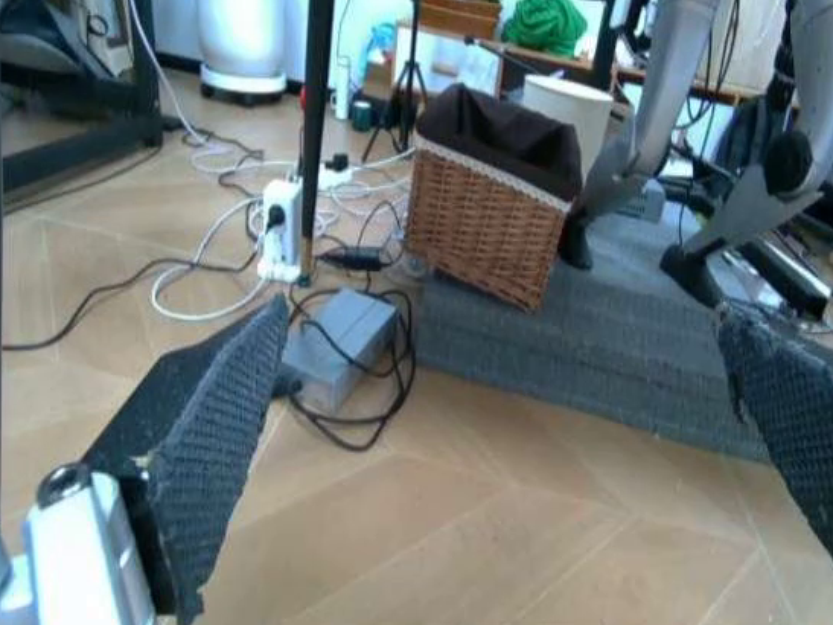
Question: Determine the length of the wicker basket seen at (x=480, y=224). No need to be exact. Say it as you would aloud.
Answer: eleven inches

